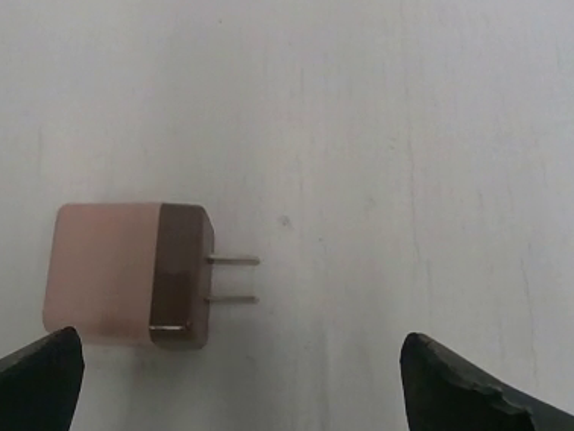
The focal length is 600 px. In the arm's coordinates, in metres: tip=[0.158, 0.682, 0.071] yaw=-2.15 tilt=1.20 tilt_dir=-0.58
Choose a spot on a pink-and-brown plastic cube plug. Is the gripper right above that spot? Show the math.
Pink-and-brown plastic cube plug: pixel (131, 266)
Where the gripper would land: (244, 369)
Gap right in the picture: about -0.032 m
Gap up in the picture: about 0.025 m
Picture right, in the arm's axes = (cos(yaw), sin(yaw)) = (cos(-2.15), sin(-2.15)) = (-0.547, -0.837)
Picture up, in the arm's axes = (-sin(yaw), cos(yaw)) = (0.837, -0.547)
Move = gap right * picture right + gap up * picture up = -0.032 * (-0.547, -0.837) + 0.025 * (0.837, -0.547) = (0.038, 0.013) m
Target = tip + move = (0.158, 0.682) + (0.038, 0.013) = (0.196, 0.695) m
Distance to move = sqrt(0.038^2 + 0.013^2) = 0.040 m
Lined up (within 0.02 m)? 0.040 >= 0.02, so no
